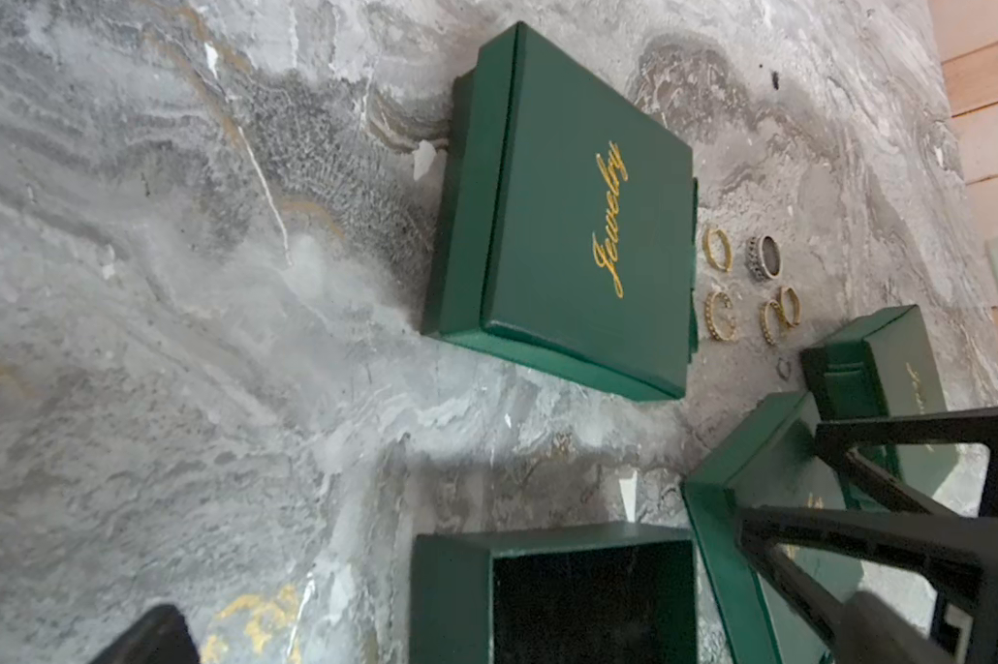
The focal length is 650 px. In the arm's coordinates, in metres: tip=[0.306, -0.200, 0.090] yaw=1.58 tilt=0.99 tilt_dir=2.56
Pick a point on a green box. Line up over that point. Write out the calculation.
Green box: pixel (560, 279)
Going straight down, the gripper lands at: (298, 571)
Error right in the image ≈ 0.049 m
Error up in the image ≈ 0.066 m
Image right, in the arm's axes = (cos(yaw), sin(yaw)) = (cos(1.58), sin(1.58)) = (-0.009, 1.000)
Image up, in the arm's axes = (-sin(yaw), cos(yaw)) = (-1.000, -0.009)
Move = error right × image right + error up × image up = 0.049 × (-0.009, 1.000) + 0.066 × (-1.000, -0.009) = (-0.066, 0.048) m
Goal = tip + move = (0.306, -0.200) + (-0.066, 0.048) = (0.240, -0.152) m
Distance to move = √((-0.066)² + 0.048²) = 0.082 m
Lined up before the move (within 0.02 m)? 0.082 ≥ 0.02, so no
